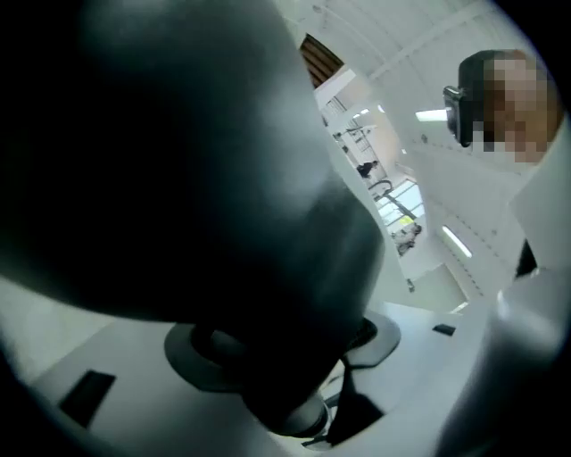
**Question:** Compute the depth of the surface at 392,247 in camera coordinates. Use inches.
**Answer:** 17.8

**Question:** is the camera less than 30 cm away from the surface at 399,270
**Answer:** No

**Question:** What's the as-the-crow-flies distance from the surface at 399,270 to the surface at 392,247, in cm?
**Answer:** 19.6

